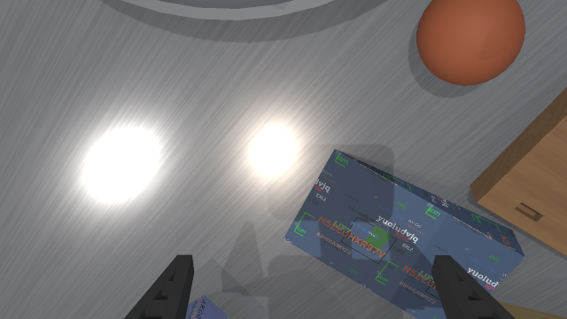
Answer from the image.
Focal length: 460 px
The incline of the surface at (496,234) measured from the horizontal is 90°.
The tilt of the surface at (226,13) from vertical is 89°.
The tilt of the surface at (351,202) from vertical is 78°.
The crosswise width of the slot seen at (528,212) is 0.5 centimeters.
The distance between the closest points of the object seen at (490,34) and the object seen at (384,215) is 6.1 centimeters.
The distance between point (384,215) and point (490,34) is 11.1 centimeters.
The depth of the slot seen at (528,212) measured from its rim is 0.5 centimeters.
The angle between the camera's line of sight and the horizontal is 60°.
